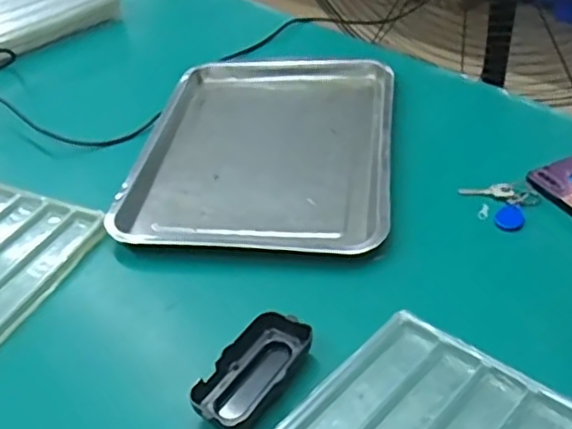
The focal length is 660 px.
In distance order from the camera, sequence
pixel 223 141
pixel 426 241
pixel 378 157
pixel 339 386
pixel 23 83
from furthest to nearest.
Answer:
pixel 23 83 > pixel 223 141 > pixel 378 157 > pixel 426 241 > pixel 339 386

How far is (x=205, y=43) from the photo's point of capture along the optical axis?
1.165 m

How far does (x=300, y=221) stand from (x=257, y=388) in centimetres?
20.9

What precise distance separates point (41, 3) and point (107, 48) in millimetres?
126

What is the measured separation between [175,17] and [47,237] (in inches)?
26.12

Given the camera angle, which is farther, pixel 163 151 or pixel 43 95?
pixel 43 95

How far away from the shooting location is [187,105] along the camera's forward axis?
86.8 cm

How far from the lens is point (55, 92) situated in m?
1.030

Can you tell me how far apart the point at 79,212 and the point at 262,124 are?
267mm

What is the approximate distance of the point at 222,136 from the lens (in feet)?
2.700

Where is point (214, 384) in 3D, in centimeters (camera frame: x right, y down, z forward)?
(-5.5, 13.1, 50.6)

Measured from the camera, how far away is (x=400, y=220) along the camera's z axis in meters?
0.665

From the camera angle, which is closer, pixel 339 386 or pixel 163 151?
pixel 339 386

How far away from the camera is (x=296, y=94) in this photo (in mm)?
885

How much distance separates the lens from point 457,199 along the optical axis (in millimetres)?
681

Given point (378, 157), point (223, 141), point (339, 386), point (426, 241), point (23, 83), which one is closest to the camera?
point (339, 386)

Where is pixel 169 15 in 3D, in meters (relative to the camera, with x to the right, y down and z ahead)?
(-0.216, -0.370, 1.219)

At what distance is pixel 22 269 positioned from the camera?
0.649m

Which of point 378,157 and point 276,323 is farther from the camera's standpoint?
point 378,157

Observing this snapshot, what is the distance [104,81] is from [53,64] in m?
0.082

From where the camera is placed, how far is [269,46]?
3.448ft

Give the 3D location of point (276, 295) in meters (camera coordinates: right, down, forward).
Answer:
(-0.010, 0.082, 0.663)

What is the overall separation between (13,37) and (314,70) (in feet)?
1.548
